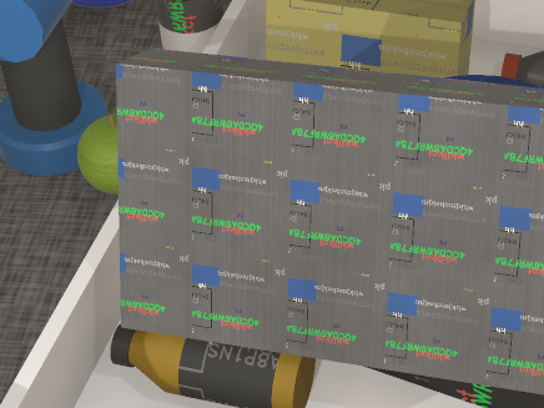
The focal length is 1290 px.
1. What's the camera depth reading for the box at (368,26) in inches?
around 42.1 inches
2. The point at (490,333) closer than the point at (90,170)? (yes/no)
yes
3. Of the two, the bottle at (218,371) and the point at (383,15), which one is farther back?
the point at (383,15)
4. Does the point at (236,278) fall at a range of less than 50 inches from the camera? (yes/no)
yes
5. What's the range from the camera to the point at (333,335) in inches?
around 33.2 inches
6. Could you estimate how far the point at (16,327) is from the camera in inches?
around 38.9 inches
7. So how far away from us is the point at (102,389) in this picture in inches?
around 36.8 inches
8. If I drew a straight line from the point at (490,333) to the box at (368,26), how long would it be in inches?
around 13.9 inches
